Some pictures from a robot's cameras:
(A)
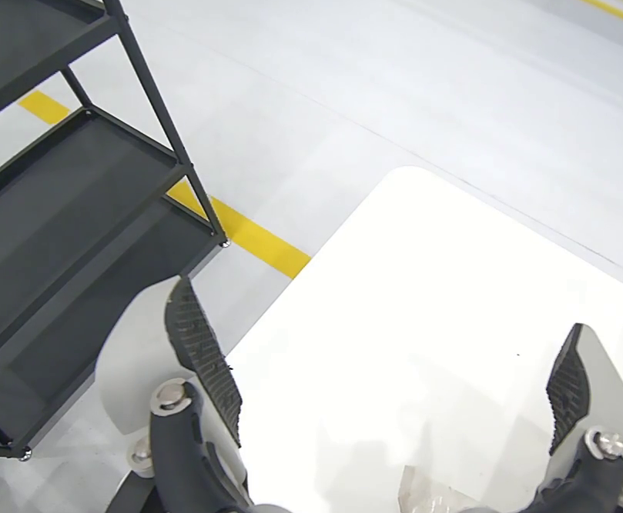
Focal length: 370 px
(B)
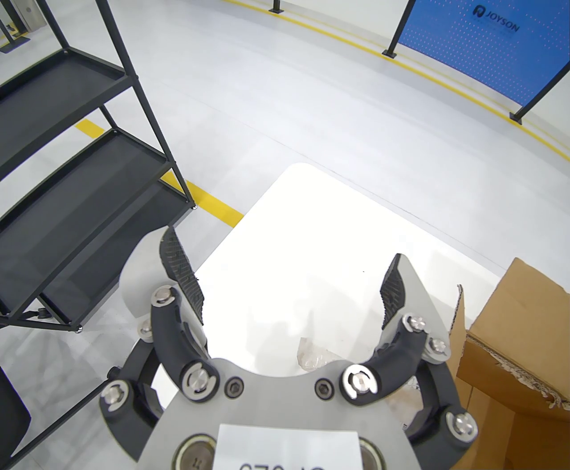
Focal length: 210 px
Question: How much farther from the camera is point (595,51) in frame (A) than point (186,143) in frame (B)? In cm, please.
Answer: 37.4 cm

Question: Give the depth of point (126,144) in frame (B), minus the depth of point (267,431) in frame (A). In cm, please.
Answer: 51.7 cm

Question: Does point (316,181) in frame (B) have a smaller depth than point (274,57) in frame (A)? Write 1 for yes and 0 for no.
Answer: 1

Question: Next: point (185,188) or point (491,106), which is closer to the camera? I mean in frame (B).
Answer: Point (185,188)

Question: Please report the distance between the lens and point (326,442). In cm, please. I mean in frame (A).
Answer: Approx. 37.6 cm

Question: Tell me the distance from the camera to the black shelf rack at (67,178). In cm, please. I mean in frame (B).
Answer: Approx. 81.0 cm

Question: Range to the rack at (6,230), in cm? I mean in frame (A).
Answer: Approx. 89.4 cm

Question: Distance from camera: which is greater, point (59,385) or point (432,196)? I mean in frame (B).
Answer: Point (432,196)

